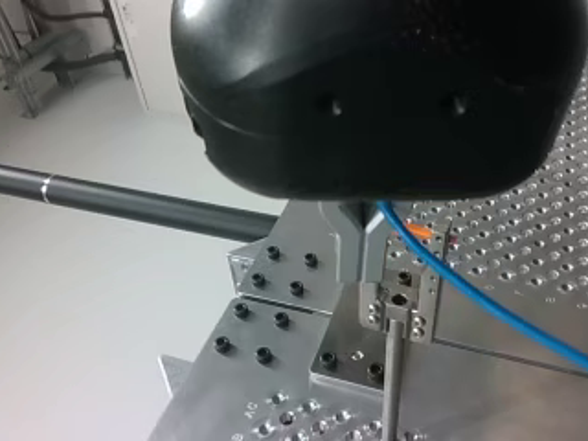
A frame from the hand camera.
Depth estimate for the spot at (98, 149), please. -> approximately 180.2 cm
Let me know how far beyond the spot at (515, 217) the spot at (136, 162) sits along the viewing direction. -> approximately 129.3 cm
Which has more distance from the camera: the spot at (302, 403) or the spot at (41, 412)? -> the spot at (41, 412)
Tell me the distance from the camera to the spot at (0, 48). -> approximately 188.5 cm
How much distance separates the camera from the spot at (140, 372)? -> approximately 119.6 cm
